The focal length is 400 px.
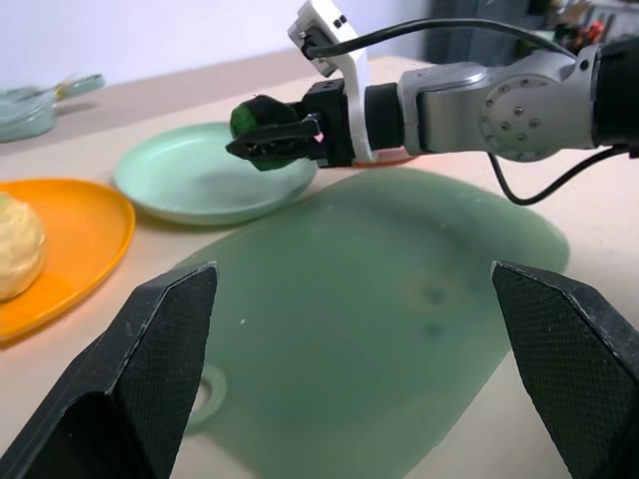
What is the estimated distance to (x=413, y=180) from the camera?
39.9 centimetres

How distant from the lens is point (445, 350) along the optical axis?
0.232 metres

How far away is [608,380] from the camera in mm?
62

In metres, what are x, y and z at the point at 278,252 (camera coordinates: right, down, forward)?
(-0.031, 0.009, 0.301)

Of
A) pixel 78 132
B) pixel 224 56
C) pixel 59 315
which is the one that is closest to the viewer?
pixel 59 315

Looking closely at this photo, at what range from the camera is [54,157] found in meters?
0.443

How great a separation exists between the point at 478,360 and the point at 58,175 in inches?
16.88

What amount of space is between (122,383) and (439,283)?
245 mm

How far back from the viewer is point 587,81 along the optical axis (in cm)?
21.8

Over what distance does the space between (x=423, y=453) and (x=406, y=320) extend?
0.082 metres

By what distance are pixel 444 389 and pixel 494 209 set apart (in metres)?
0.200

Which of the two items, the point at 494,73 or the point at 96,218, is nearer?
the point at 494,73

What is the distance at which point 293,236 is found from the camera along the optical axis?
31.8 cm

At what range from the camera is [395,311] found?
0.837 ft

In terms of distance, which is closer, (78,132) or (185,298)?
(185,298)

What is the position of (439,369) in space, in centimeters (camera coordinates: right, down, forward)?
(6.8, 7.2, 22.1)

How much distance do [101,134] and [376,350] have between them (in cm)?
45.7

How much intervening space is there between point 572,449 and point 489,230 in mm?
276

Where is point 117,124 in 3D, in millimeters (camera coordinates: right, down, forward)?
(-271, -158, 528)

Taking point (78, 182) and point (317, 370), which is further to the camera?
point (78, 182)

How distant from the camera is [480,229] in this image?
0.326 m

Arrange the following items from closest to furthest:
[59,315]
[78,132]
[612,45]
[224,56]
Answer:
[612,45]
[59,315]
[78,132]
[224,56]

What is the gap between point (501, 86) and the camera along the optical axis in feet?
0.792
